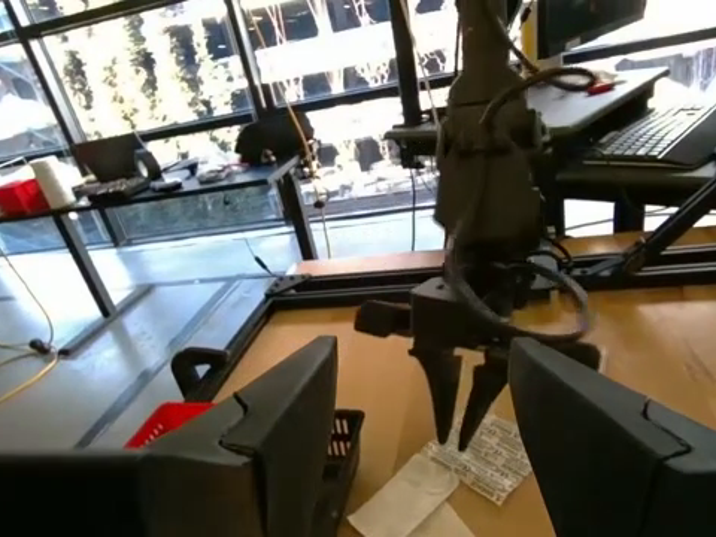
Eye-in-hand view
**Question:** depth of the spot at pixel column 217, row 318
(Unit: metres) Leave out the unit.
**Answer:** 2.560

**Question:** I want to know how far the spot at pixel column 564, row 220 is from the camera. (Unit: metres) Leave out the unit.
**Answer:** 0.905

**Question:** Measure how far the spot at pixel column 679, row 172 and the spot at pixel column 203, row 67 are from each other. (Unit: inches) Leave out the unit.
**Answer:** 124.3

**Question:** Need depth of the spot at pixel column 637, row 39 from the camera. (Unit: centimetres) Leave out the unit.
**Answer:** 276.3

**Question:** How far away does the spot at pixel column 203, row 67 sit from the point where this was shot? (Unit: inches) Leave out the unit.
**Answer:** 127.6

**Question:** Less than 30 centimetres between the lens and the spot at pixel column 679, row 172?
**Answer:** no

